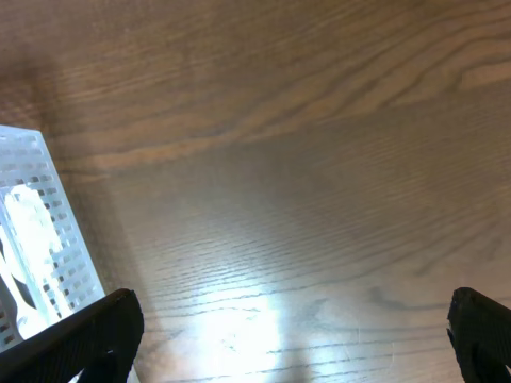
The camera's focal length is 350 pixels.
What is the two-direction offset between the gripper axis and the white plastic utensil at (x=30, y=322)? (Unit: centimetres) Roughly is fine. Left by 28 cm, down by 21 cm.
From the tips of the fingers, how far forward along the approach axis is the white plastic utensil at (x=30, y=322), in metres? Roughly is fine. 0.20 m.
